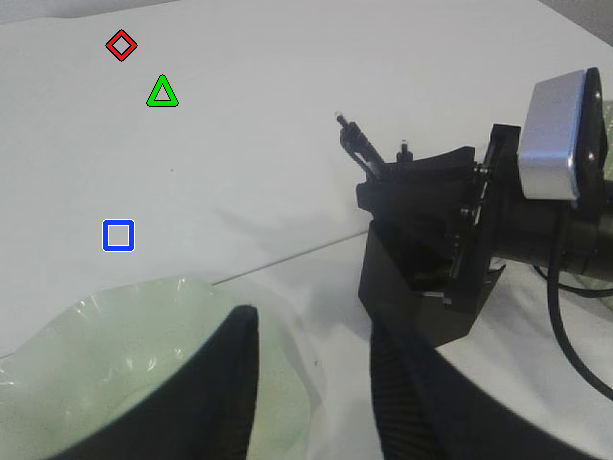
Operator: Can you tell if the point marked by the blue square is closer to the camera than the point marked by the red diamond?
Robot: Yes.
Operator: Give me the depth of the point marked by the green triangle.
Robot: 65.5 centimeters.
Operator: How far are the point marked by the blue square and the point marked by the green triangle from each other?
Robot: 25.6 centimeters.
